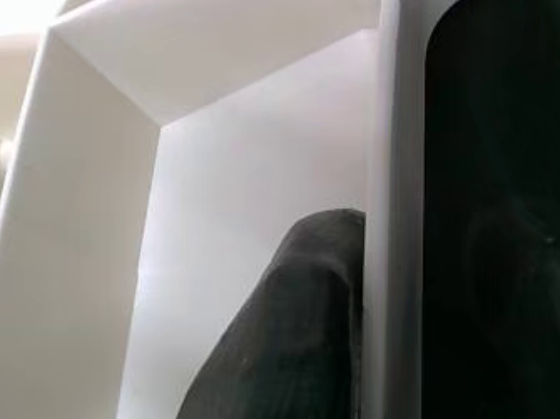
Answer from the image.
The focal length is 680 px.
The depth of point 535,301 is 69 mm.
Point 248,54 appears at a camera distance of 140 mm.
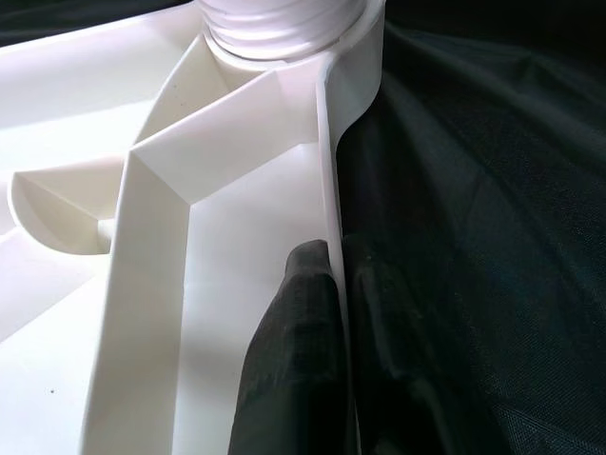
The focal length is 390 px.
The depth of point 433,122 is 163 mm.
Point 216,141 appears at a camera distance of 147 mm.
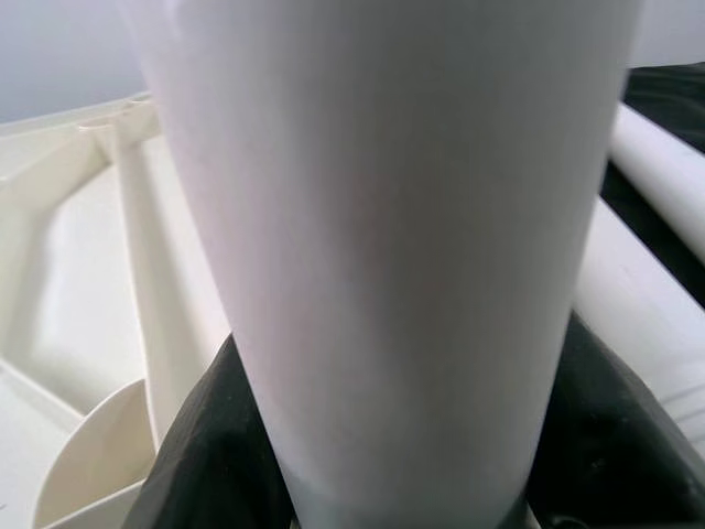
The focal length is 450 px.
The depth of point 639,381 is 64 mm.
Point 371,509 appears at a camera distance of 58 mm.
